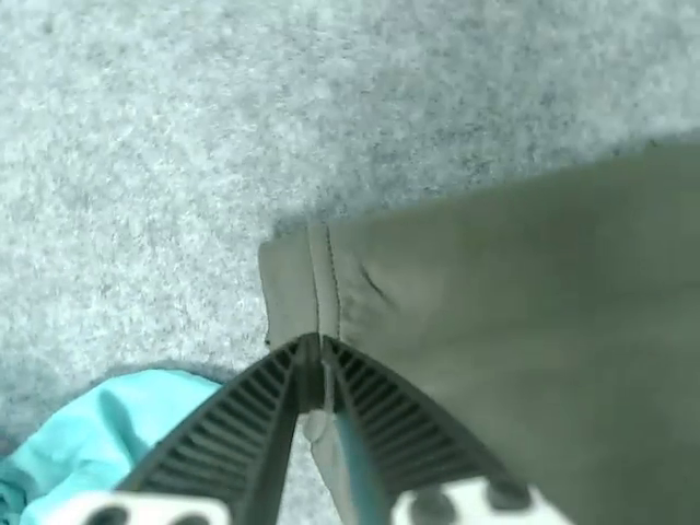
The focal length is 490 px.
[request] Give an estimate of the distance between point (397, 300) and the teal shirt at (98, 436). Answer in centimetres. Answer in a sentence.
[reply] The distance is about 13.2 centimetres.
[request] Give me the depth of the teal shirt at (98, 436). Answer in centimetres. Answer in a sentence.
[reply] That's 19.8 centimetres.
[request] Let me know the depth of point (397, 300). Answer in centimetres. Answer in a sentence.
[reply] I'd estimate 17.8 centimetres.
